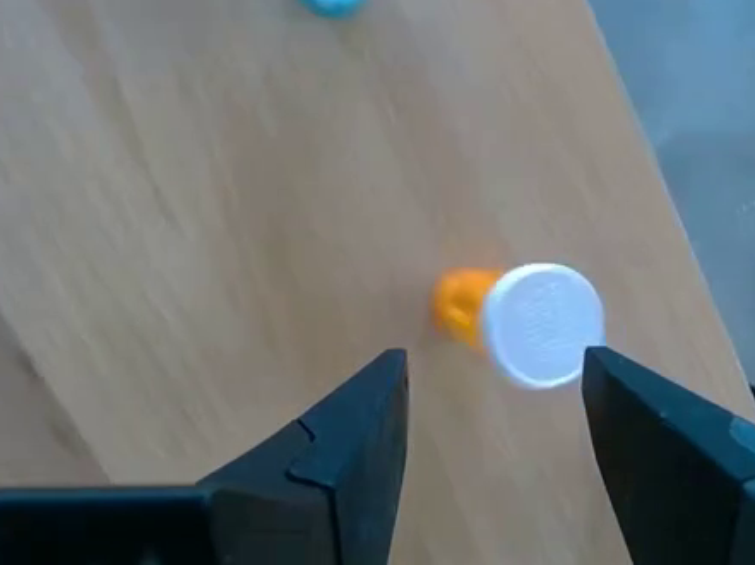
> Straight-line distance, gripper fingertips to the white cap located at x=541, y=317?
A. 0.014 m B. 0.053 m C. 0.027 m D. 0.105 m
A. 0.014 m
